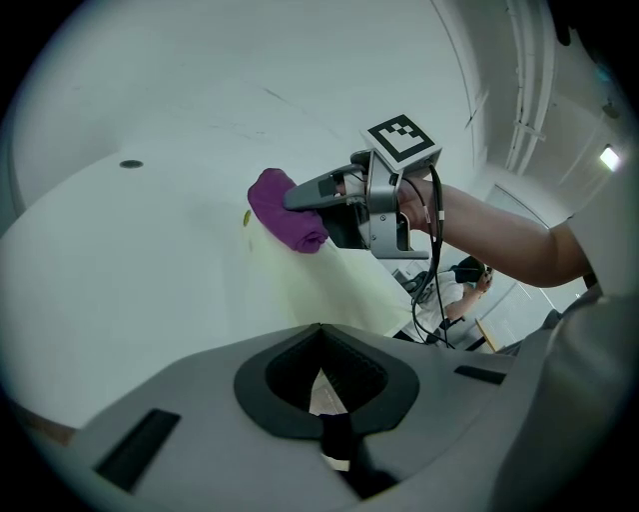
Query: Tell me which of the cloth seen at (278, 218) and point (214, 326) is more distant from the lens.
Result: cloth seen at (278, 218)
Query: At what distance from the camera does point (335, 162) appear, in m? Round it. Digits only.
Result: 0.61
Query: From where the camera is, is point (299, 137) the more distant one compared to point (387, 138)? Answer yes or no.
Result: Yes
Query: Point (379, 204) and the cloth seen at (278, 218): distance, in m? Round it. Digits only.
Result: 0.13
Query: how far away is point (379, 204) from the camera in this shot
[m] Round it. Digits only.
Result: 0.14
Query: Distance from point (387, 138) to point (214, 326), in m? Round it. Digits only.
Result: 0.26
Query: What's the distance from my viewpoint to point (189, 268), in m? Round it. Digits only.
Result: 0.16
